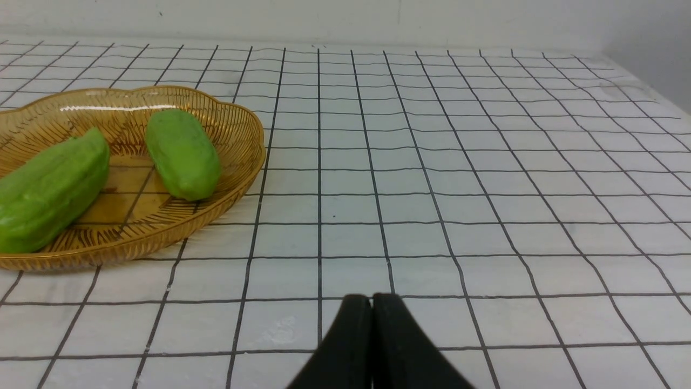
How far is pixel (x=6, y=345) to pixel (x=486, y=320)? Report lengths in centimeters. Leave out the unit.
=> 28.2
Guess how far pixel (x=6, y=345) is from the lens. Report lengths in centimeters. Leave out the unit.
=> 27.7
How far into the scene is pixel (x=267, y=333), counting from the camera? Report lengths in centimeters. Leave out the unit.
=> 29.4
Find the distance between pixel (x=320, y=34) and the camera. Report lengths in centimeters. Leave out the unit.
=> 74.7
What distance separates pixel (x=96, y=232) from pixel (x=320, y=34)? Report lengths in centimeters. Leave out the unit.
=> 49.4
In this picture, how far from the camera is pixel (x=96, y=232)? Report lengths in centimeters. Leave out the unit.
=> 36.1
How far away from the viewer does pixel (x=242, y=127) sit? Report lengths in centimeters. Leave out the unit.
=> 44.8
